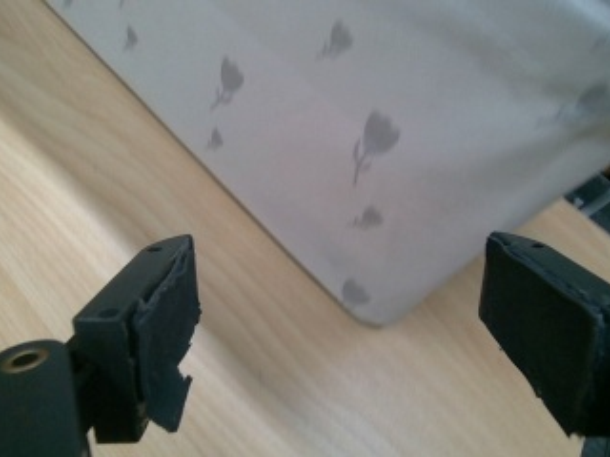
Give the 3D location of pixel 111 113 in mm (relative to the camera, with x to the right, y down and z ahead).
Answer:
(-137, -82, 293)

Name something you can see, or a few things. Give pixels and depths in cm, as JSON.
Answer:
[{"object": "bin", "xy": [399, 134], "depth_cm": 18.1}]

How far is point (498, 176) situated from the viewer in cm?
16.8

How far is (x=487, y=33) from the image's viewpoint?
0.142 meters

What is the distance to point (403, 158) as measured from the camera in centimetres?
18.6

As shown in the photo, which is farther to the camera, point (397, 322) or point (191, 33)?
point (397, 322)

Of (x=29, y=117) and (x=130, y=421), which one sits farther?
(x=29, y=117)

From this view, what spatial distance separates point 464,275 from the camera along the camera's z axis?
31.8 centimetres

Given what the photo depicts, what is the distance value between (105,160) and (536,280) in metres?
0.264

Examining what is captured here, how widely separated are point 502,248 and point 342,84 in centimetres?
12.4

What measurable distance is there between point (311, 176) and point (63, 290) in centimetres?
14.3

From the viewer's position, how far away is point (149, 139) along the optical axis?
291 millimetres

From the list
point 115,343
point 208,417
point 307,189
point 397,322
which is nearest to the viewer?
point 115,343

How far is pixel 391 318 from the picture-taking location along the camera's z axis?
0.252 metres

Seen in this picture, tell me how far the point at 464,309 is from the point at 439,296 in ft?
0.067

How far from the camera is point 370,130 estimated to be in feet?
0.622

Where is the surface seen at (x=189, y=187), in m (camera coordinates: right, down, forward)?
(-0.078, -0.028, 0.280)

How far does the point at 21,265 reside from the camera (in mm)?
215
